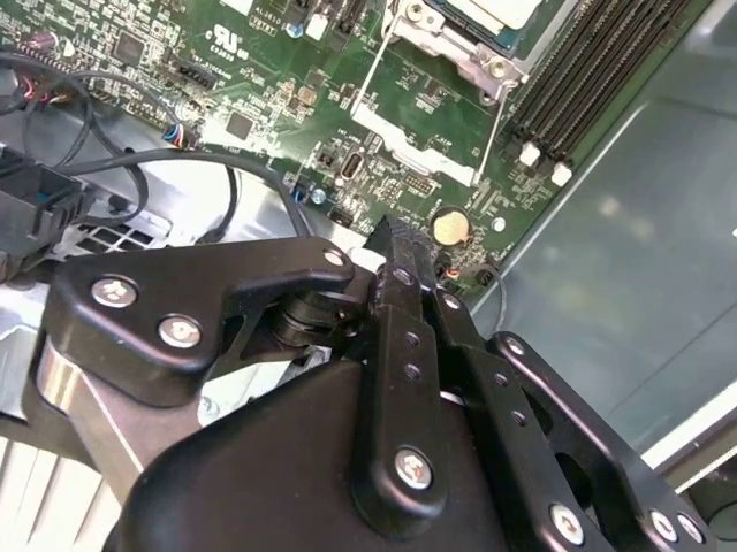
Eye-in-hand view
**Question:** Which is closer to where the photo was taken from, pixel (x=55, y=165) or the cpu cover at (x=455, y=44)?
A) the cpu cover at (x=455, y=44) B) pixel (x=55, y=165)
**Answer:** A

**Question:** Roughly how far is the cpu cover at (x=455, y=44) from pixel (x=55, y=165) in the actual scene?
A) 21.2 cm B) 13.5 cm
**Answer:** A

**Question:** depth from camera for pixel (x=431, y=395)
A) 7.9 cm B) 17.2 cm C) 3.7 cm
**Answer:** A

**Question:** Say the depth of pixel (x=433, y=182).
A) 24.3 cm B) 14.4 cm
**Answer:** A

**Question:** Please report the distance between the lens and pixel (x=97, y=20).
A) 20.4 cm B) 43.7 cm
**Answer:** A

